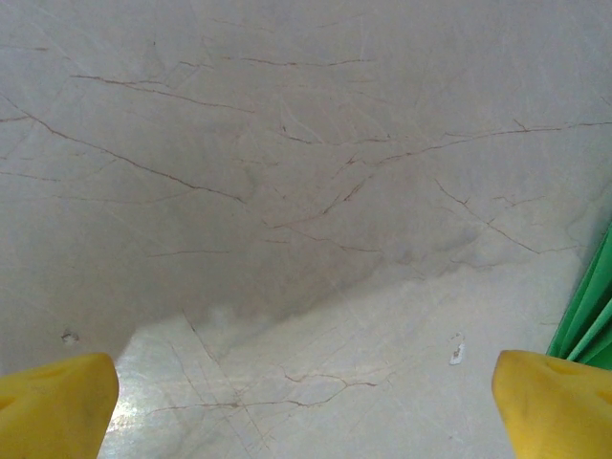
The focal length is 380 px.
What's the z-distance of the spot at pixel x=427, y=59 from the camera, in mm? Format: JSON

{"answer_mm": 130}

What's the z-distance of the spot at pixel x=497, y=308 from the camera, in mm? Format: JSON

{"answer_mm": 153}

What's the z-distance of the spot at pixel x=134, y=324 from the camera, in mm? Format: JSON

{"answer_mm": 111}

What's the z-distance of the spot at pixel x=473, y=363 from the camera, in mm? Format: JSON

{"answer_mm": 153}

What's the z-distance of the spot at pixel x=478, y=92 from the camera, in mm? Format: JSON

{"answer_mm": 138}

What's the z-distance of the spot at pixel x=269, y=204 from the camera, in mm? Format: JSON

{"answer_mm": 120}

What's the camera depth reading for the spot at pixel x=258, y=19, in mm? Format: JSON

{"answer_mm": 112}

